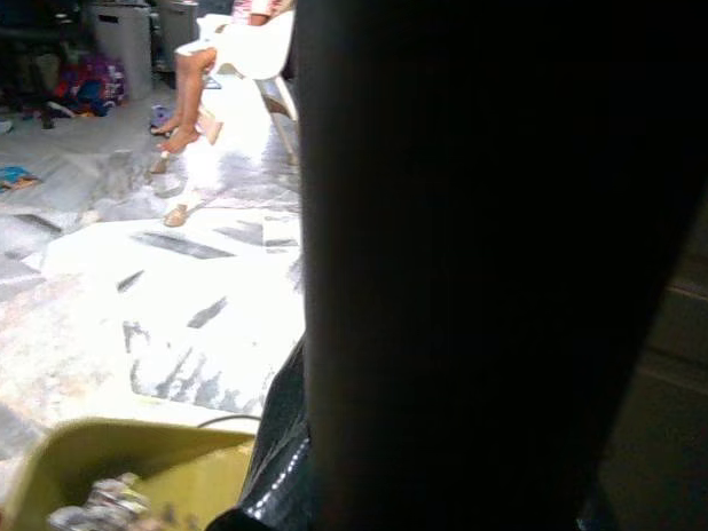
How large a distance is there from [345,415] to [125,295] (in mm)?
1379

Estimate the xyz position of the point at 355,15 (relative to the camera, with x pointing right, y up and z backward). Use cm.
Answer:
(0.0, 2.6, -4.8)

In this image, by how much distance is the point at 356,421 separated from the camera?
0.066 meters

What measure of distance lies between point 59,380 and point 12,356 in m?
0.147

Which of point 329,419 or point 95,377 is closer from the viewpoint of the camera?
point 329,419

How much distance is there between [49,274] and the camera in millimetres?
1330

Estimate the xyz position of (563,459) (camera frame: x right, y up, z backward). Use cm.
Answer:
(2.8, -2.6, -6.4)

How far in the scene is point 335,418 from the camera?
6.8 cm

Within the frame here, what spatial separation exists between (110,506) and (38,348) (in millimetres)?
768

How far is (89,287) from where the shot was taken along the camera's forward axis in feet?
4.269

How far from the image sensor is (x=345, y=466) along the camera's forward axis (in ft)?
0.228

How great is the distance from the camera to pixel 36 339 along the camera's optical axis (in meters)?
1.121

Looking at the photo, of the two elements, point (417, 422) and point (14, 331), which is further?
point (14, 331)

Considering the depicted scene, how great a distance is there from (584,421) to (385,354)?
2.8 cm

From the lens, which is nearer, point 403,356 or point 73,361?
point 403,356

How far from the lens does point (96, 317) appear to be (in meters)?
1.205

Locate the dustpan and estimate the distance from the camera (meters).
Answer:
(125, 481), 0.531 meters

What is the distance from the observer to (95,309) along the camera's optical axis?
122.9 cm
